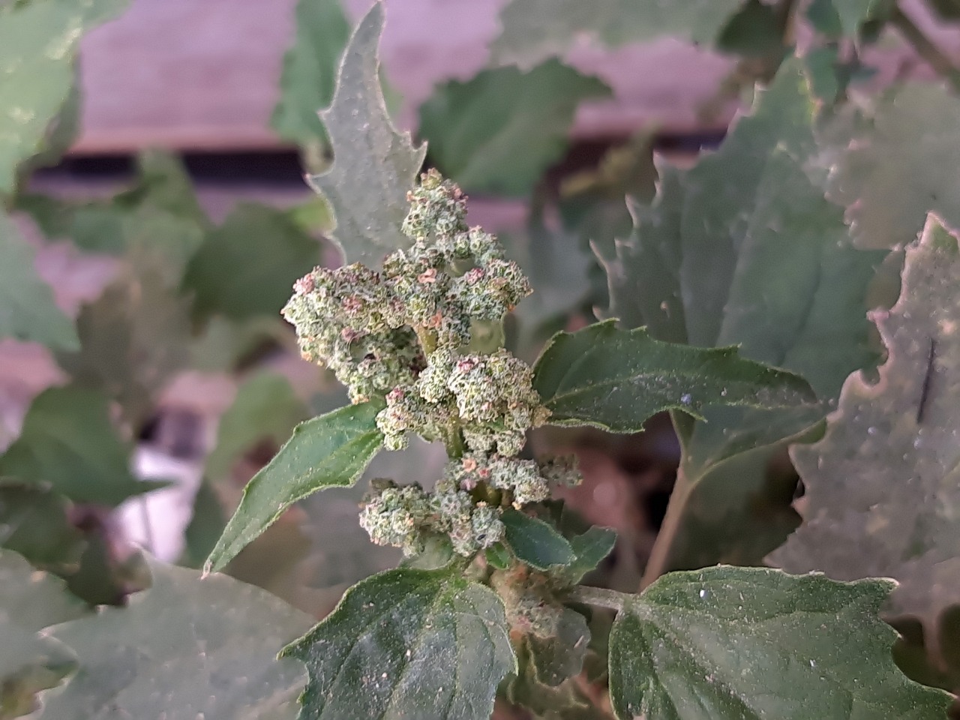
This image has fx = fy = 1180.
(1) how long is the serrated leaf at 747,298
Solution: 6.8 centimeters
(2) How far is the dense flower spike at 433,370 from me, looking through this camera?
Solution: 11.9 centimeters
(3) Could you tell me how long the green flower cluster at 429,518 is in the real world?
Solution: 1.5 centimeters
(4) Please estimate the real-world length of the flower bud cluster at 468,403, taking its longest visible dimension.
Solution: 1.7 centimeters
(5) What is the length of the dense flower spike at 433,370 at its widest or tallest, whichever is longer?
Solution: 3.8 centimeters
